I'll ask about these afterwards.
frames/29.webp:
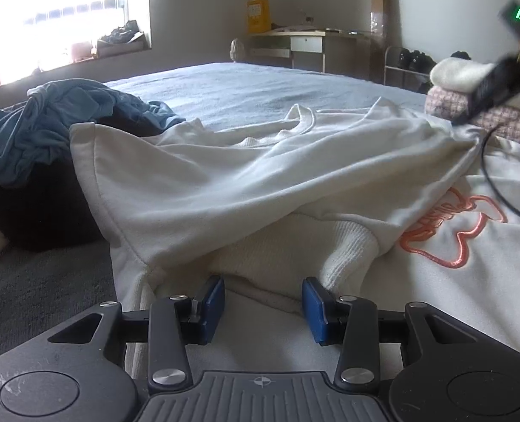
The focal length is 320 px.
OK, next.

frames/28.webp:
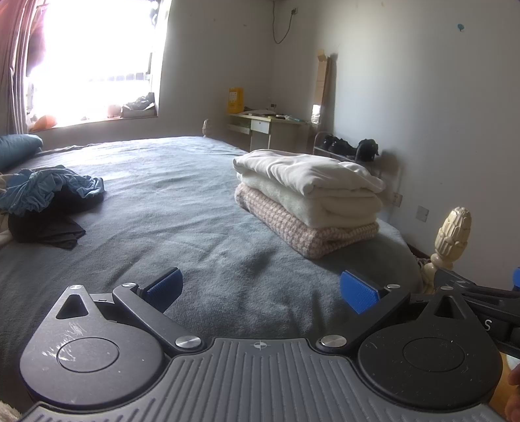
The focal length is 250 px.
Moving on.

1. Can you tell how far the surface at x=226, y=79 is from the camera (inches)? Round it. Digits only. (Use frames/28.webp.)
88
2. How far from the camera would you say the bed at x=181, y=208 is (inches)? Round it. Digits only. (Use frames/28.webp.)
24
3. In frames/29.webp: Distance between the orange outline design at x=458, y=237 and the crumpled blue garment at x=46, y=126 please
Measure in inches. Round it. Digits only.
14
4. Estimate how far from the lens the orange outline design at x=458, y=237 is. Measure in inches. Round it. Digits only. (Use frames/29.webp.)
7
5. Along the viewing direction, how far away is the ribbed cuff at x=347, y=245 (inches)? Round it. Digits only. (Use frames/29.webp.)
7
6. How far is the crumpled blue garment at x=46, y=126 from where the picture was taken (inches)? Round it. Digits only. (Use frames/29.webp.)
10
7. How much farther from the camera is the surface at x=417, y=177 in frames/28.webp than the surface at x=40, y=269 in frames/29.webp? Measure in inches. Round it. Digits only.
46
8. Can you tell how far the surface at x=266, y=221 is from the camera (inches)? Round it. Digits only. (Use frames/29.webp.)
7
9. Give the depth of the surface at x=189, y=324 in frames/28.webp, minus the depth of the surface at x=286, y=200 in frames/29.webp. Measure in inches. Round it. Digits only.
4
